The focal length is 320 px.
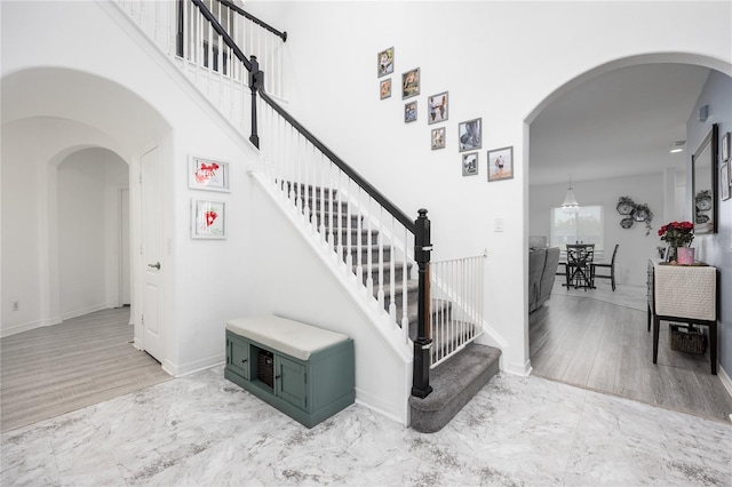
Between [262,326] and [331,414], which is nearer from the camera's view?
[331,414]

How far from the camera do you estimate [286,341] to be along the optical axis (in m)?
2.14

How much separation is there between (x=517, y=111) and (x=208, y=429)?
3233mm

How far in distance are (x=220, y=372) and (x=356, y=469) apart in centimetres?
174

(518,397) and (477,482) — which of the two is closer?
(477,482)

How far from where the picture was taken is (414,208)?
10.8ft

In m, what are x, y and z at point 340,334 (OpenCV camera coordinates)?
(-0.19, 0.65, 2.31)

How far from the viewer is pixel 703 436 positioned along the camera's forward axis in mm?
1839

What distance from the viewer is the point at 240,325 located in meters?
2.55

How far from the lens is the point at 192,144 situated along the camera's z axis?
286 centimetres

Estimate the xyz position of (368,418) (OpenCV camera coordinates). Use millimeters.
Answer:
(18, 1122, 2057)

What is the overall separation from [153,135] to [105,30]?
82 centimetres

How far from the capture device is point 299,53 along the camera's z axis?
14.6 feet

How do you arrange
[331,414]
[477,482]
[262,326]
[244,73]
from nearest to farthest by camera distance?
[477,482]
[331,414]
[262,326]
[244,73]

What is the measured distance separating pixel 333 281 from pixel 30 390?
8.07ft

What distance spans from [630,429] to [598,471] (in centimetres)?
54

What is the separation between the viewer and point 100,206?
17.2 ft

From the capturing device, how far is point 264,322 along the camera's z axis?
262cm

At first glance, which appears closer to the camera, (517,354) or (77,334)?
(517,354)

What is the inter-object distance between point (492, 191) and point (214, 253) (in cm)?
259

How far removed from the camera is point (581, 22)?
2.38 m

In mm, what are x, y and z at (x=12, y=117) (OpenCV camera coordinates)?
(-2973, -1061, 2703)

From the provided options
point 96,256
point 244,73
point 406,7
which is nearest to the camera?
point 406,7
